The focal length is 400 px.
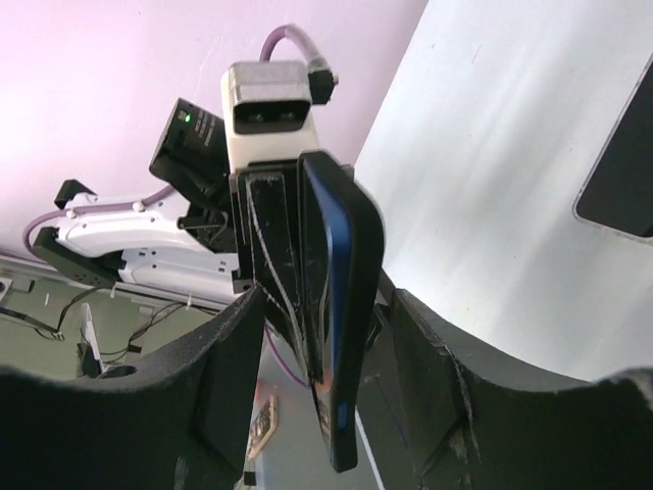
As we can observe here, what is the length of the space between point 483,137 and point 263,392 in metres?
0.750

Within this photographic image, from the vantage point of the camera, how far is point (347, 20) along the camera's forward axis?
0.731m

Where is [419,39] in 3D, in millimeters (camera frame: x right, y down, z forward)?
(157, -369, 700)

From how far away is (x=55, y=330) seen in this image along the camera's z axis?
33.87 inches

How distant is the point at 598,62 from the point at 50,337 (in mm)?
1058

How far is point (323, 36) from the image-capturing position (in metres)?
0.735

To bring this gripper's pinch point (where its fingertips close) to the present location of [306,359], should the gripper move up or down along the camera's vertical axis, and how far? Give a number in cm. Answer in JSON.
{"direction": "down", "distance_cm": 4.6}

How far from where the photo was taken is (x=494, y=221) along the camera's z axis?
40.5 cm

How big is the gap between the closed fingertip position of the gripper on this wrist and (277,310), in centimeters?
12.3

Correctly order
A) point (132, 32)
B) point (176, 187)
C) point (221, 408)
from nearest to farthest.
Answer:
point (221, 408), point (176, 187), point (132, 32)

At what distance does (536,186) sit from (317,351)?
0.892 feet

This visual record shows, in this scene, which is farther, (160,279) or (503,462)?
(160,279)

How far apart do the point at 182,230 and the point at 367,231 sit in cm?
30.3

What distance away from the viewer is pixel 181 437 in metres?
0.062

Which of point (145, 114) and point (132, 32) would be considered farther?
point (145, 114)

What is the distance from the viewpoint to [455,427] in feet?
0.217

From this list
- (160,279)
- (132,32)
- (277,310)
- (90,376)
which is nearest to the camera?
(277,310)

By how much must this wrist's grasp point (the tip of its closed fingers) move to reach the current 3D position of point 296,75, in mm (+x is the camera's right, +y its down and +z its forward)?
(-17, -108, 60)

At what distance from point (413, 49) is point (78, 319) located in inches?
34.56

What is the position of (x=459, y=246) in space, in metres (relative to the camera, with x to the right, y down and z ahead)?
(0.144, -0.001, 0.445)

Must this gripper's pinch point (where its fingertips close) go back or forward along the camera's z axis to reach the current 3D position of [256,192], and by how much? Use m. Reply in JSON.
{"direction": "forward", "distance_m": 0.079}

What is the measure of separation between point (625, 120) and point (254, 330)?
1.059 feet

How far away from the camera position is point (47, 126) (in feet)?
2.334

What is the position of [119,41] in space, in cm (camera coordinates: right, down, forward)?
(-36.2, -35.4, 67.6)

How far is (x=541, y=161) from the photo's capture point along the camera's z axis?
1.212 ft

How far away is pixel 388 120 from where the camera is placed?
2.390 feet

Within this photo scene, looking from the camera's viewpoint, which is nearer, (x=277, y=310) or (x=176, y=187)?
(x=277, y=310)
